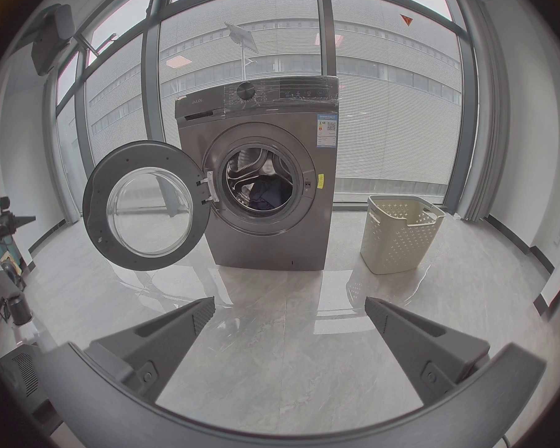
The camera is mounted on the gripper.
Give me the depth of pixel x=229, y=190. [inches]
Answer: 26.4 in.
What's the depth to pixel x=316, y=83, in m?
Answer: 0.383 m or so.
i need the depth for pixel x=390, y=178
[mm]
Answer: Pixel x=390, y=178 sits about 1212 mm away.
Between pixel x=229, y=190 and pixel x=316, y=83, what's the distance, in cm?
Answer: Looks like 52.2 cm.
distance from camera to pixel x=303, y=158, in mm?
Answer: Around 523 mm.
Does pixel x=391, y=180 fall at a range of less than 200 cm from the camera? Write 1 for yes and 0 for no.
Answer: 1
